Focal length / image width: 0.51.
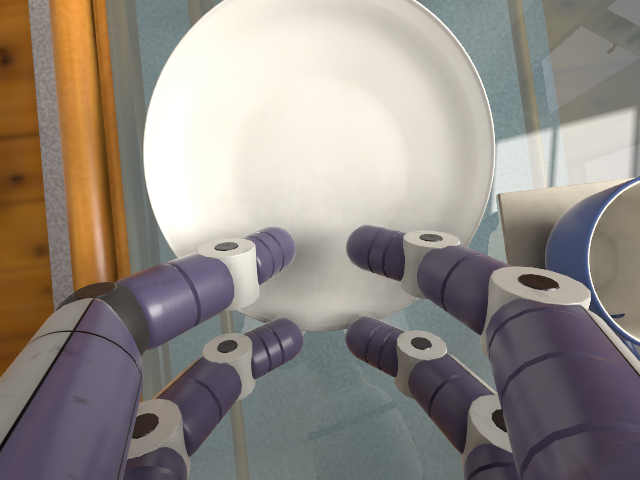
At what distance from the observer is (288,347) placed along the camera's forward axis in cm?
19.3

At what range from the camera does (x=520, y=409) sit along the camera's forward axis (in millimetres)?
72

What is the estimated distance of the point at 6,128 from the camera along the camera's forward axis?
26.45 inches

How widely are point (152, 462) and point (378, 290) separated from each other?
0.485 feet

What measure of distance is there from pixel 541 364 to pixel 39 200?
0.85 meters

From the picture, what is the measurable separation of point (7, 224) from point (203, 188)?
715 mm

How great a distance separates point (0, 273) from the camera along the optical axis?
0.66 meters

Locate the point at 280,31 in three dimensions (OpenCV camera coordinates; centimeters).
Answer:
(-2.1, -11.1, 17.9)

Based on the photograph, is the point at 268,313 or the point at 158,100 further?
the point at 268,313

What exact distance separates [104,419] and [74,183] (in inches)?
8.47

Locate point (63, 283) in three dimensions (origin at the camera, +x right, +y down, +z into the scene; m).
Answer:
(-0.499, 0.085, 0.653)

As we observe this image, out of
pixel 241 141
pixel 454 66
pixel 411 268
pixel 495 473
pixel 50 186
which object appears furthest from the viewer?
pixel 50 186

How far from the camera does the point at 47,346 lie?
0.263 feet

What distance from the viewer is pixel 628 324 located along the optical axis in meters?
0.19

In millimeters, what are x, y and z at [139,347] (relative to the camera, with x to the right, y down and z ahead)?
(-60, 36, 112)

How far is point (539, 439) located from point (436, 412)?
95 millimetres

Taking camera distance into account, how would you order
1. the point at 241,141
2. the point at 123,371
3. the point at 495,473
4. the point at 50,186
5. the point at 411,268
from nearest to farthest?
the point at 123,371 < the point at 495,473 < the point at 411,268 < the point at 241,141 < the point at 50,186

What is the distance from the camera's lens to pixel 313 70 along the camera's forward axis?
18.8 cm

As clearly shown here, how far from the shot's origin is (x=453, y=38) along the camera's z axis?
172mm

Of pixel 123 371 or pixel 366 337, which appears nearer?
pixel 123 371

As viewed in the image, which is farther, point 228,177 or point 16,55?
point 16,55

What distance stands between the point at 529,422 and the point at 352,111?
171mm

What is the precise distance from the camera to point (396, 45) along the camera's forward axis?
0.18 meters
